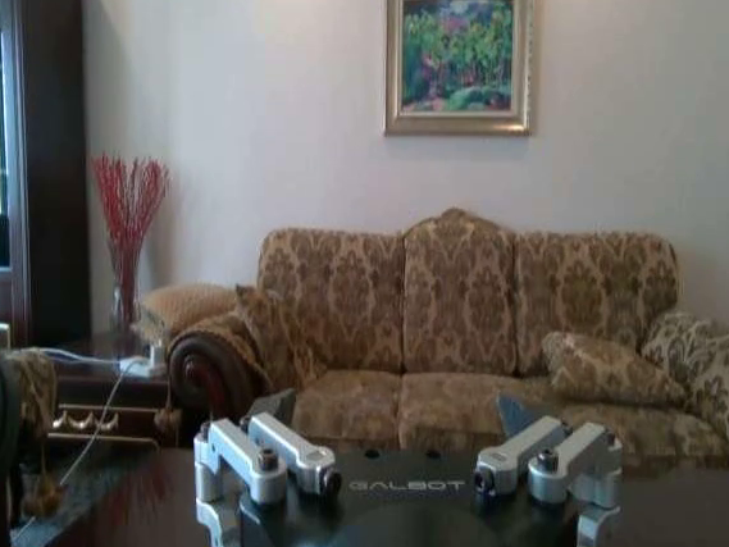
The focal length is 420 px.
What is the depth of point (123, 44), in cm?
240.1
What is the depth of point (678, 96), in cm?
215.7
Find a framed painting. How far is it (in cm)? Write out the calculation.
Location: (460, 28)
Edges: (387, 52), (531, 55)
Apparent size = sqrt((531 - 387)^2 + (55 - 52)^2) = 144 px
Actual size ≈ 76.6 cm
Depth = focal length * actual size / apparent size = 420 * 76.6 / 144 = 223.4 cm
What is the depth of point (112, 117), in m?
2.43
